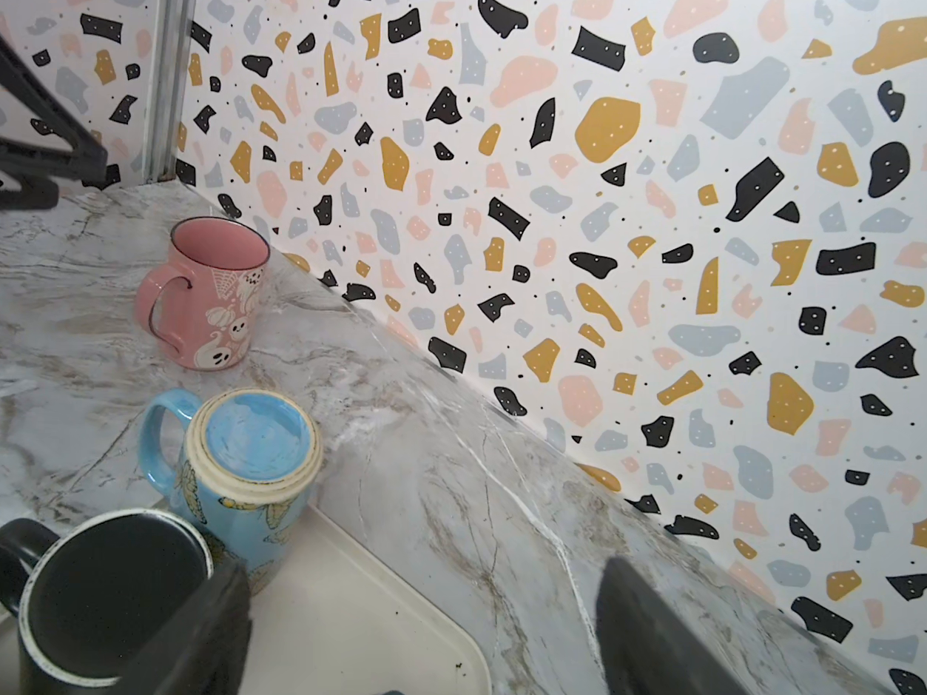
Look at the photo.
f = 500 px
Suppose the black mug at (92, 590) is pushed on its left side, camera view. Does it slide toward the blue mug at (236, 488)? Yes.
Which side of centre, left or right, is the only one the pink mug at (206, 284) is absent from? Right.
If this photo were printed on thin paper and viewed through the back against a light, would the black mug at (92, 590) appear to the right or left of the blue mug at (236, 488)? Right.
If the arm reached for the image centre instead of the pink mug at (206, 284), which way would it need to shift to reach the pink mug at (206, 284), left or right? Left.
